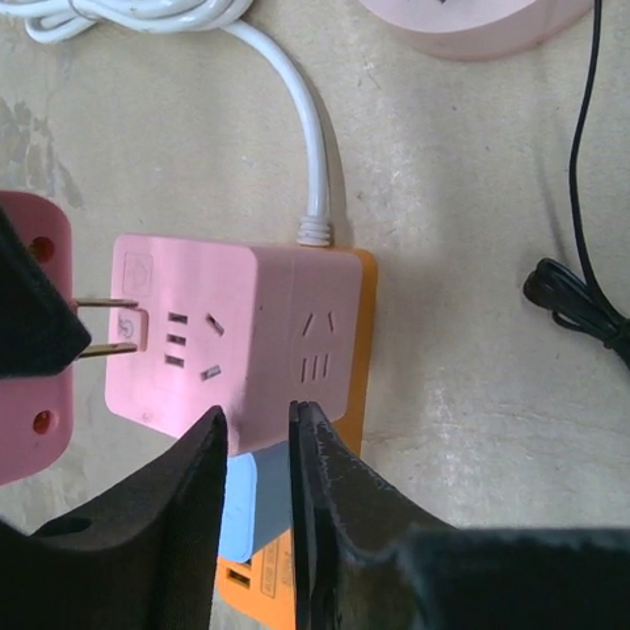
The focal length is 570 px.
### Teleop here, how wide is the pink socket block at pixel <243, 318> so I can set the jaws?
48 mm

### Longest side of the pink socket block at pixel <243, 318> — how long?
80 mm

